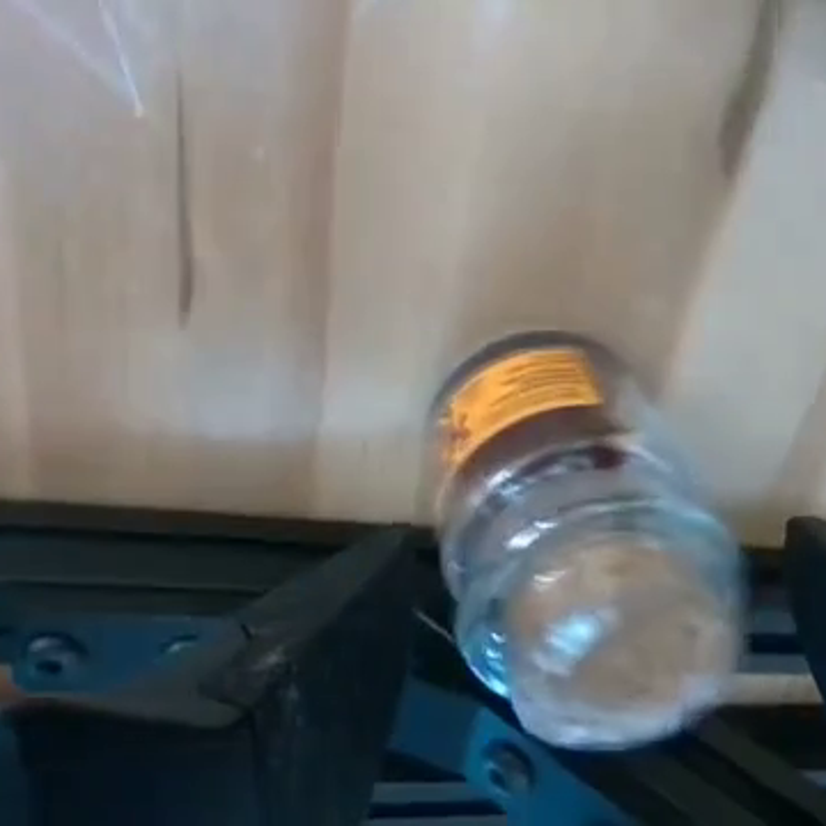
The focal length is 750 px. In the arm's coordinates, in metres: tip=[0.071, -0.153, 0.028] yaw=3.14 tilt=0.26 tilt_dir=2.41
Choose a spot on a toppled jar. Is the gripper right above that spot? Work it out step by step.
Toppled jar: at (590, 551)
Spot straight below the gripper: (594, 548)
Gap right in the image ≈ -0.003 m
Gap up in the image ≈ 0.006 m
Image right, in the arm's axes = (cos(yaw), sin(yaw)) = (cos(3.14), sin(3.14)) = (-1.000, 0.002)
Image up, in the arm's axes = (-sin(yaw), cos(yaw)) = (-0.002, -1.000)
Move = gap right * image right + gap up * image up = -0.003 * (-1.000, 0.002) + 0.006 * (-0.002, -1.000) = (0.003, -0.006) m
Target = tip + move = (0.071, -0.153) + (0.003, -0.006) = (0.074, -0.159) m
Distance to move = sqrt(0.003^2 + (-0.006)^2) = 0.007 m
Lined up (within 0.02 m)? 0.007 < 0.02, so yes
